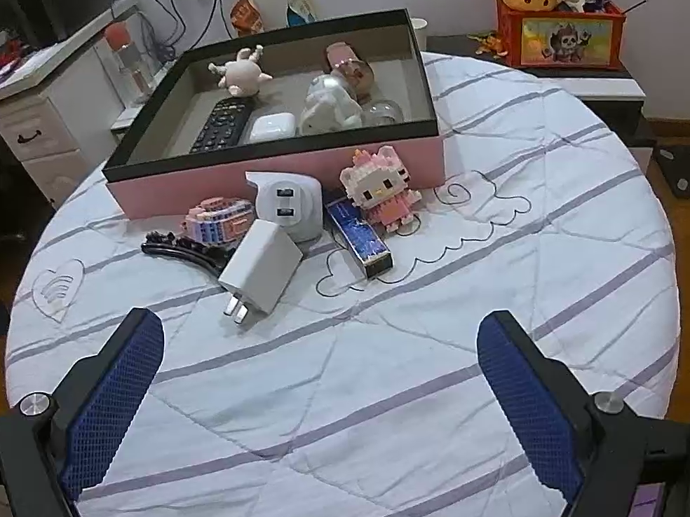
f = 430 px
Which direction should the remote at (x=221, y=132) be pushed, away from the camera or toward the camera, so it ends up the same distance from the lens as the white plug adapter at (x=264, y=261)? Answer: Toward the camera
Is it correct to say that the remote sits farther from the camera than the white plug adapter? Answer: Yes
To slip past the remote without contact, should the gripper travel along the right or left part of the frame? Answer: Right
After the wrist spins the camera 360 degrees about its viewing axis, where does the remote appear, left or right? Answer: Left
